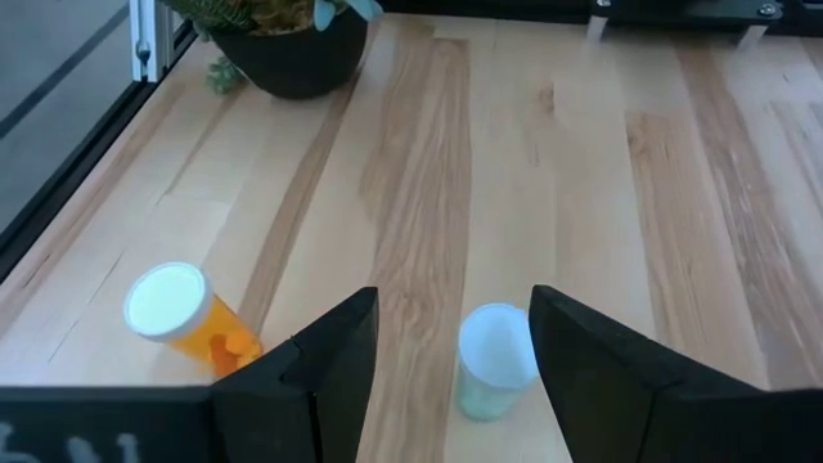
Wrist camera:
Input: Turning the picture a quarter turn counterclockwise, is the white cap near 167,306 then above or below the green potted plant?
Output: Below
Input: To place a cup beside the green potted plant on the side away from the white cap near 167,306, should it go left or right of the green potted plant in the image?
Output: Right
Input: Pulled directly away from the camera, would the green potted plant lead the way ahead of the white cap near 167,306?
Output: Yes
